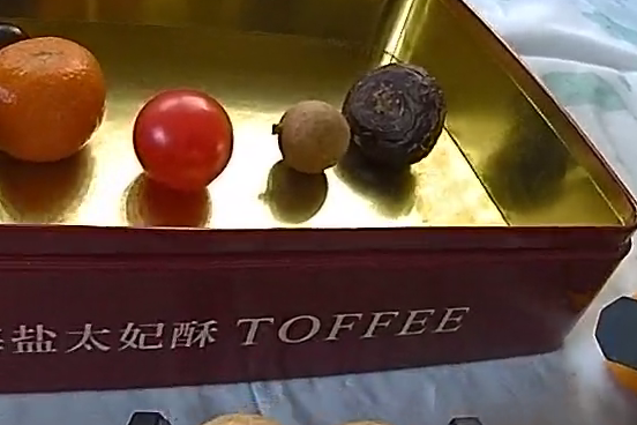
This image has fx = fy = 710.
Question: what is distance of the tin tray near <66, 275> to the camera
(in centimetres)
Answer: 13

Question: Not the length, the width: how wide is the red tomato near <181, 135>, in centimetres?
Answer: 3

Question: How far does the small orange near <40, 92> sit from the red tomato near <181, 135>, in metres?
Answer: 0.04

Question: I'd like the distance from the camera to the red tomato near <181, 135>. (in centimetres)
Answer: 20

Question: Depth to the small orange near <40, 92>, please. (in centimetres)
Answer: 19

